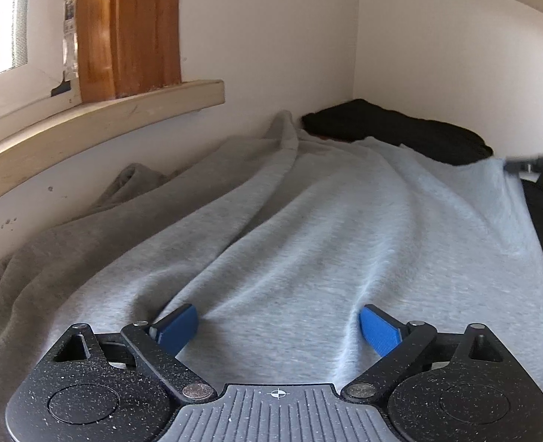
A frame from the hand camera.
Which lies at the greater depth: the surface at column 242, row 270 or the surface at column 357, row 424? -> The farther one is the surface at column 242, row 270.
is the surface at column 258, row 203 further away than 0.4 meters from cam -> Nope
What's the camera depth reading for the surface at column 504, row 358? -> Roughly 0.057 meters from the viewpoint.
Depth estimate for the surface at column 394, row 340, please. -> The camera is 0.099 meters from the surface at column 394, row 340.
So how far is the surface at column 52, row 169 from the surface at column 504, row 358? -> Roughly 0.304 meters.
